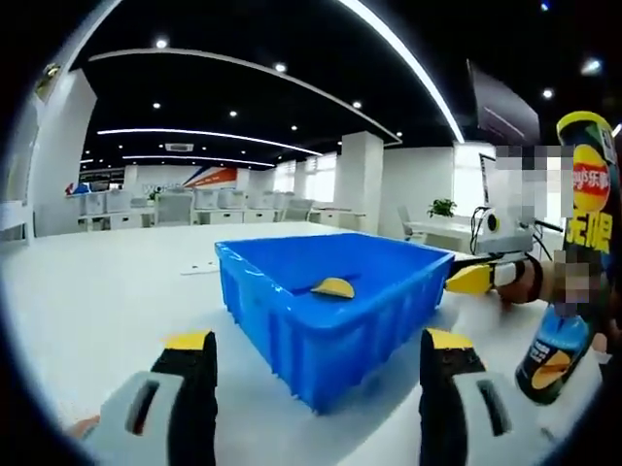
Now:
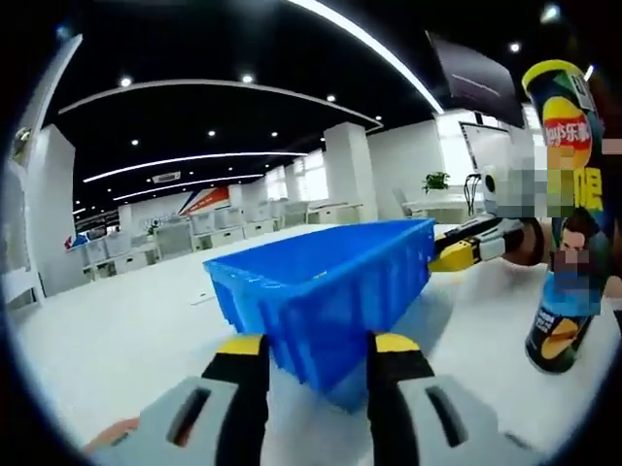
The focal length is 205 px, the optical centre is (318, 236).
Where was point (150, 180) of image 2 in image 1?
[162, 146]
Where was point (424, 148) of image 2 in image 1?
[437, 172]
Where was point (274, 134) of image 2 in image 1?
[294, 128]
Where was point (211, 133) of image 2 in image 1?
[232, 113]
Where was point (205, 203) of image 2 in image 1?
[211, 180]
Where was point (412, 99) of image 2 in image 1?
[435, 123]
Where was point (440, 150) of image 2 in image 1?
[452, 179]
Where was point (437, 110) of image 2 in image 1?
[458, 138]
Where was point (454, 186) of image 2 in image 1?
[459, 216]
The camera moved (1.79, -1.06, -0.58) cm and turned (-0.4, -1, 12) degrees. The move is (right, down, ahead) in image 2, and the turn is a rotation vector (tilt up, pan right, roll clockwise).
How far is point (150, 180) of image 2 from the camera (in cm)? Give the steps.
In image 1: (162, 146)
Lens distortion: too large to triangulate
Depth ≈ 442.7 cm
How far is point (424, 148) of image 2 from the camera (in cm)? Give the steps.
In image 1: (437, 172)
Lens distortion: too large to triangulate
Depth ≈ 401.9 cm
